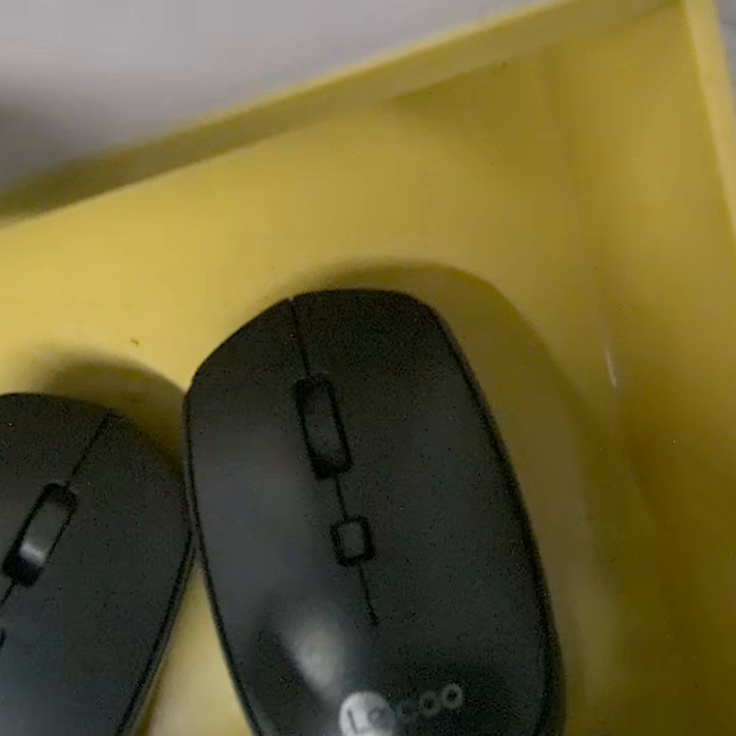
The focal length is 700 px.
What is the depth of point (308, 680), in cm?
11.7
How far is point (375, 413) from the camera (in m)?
0.123
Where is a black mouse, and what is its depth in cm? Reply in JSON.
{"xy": [373, 571], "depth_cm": 11.8}
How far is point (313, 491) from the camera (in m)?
0.121
